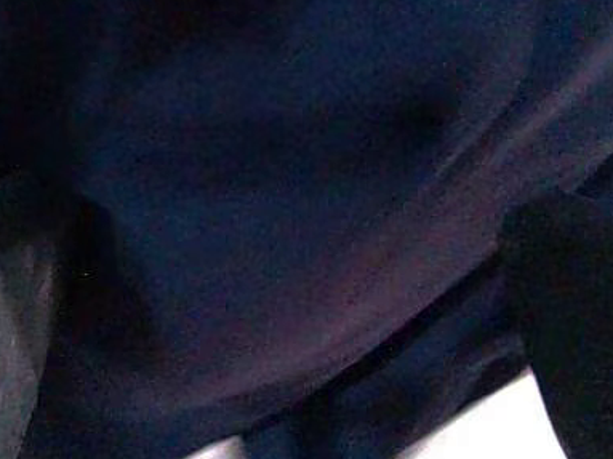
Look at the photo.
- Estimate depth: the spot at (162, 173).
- 9.1 cm
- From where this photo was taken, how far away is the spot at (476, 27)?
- 8.4 cm
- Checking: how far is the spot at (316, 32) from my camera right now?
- 8.2 cm
